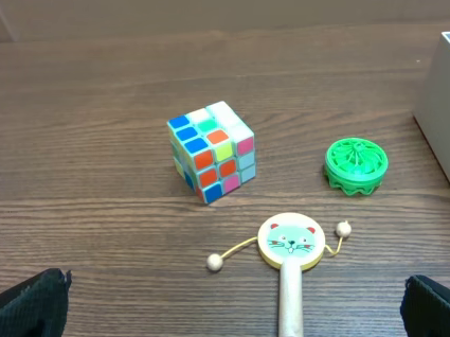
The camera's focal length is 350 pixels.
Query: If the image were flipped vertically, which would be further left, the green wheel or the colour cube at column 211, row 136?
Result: the colour cube
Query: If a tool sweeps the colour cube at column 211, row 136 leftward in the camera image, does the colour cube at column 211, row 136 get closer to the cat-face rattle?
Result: no
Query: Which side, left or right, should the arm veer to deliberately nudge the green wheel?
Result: right
